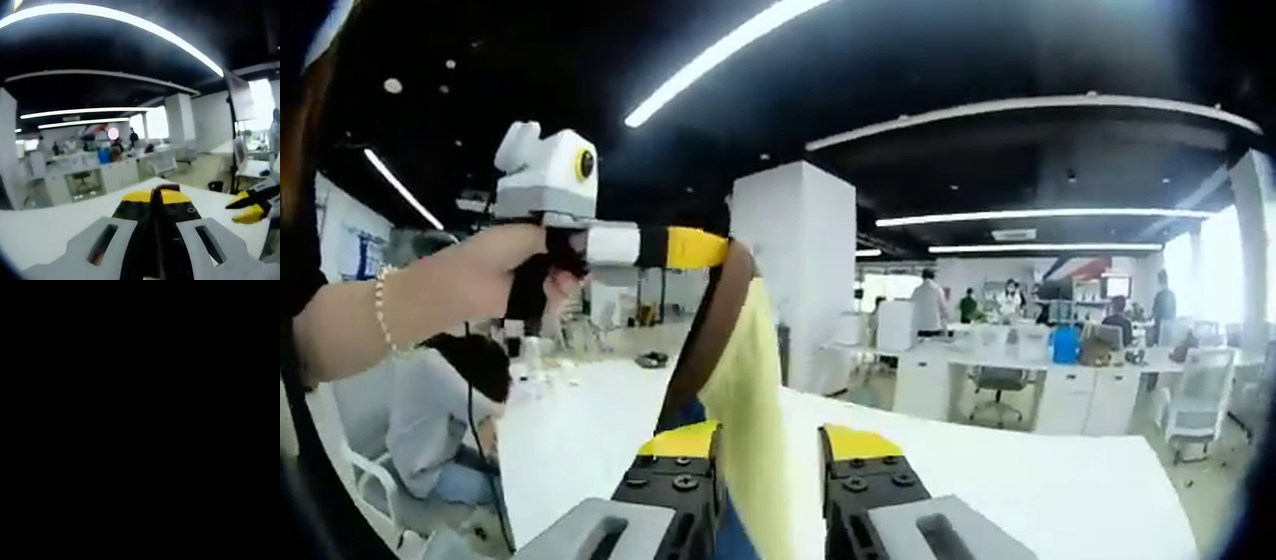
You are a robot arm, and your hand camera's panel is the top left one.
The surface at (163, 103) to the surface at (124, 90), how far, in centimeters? Best guess: 263.7 centimeters.
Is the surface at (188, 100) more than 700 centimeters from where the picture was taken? no
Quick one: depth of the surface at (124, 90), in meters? Around 4.001 meters.
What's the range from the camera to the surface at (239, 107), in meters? 0.558 meters or so.
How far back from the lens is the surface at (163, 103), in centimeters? Roughly 600.7 centimeters.
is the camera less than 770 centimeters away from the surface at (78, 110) yes
